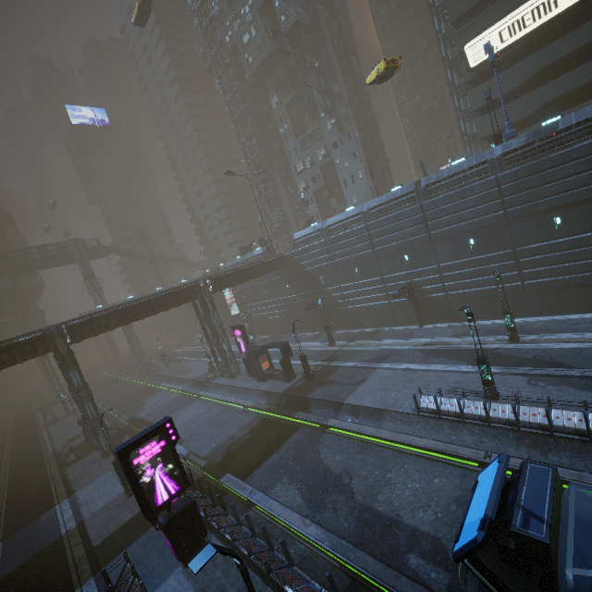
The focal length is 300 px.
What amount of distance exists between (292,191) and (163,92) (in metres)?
47.3

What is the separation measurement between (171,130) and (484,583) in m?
91.0

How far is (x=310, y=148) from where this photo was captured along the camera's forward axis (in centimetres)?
4981

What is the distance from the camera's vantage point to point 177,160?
77625 mm

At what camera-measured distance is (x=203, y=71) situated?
73.9m

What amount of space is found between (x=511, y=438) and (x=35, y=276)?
94.0 m

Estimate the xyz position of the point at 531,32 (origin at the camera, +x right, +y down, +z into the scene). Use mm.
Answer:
(21449, -23977, 26969)

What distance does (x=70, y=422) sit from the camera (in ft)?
130

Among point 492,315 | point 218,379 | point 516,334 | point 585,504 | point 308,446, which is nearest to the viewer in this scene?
point 585,504

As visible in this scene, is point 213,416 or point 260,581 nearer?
point 260,581

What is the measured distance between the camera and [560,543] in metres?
5.77

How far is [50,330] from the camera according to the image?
2406cm

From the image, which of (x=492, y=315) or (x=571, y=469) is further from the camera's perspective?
(x=492, y=315)

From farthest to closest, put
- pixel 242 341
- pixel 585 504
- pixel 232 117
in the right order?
pixel 232 117 → pixel 242 341 → pixel 585 504

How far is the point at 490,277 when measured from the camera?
25500mm

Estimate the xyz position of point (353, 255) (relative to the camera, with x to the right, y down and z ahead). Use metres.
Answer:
(6.64, -4.62, 34.00)

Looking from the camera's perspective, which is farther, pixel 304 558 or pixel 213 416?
pixel 213 416

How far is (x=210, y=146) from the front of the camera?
7075cm

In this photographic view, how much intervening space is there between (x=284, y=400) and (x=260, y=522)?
11319 mm

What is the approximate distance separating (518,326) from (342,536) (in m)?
20.7

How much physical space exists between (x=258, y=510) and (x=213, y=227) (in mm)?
70464

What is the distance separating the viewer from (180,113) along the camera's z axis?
70.9 m

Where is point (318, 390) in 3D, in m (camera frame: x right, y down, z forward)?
(1.87, 7.84, 24.47)
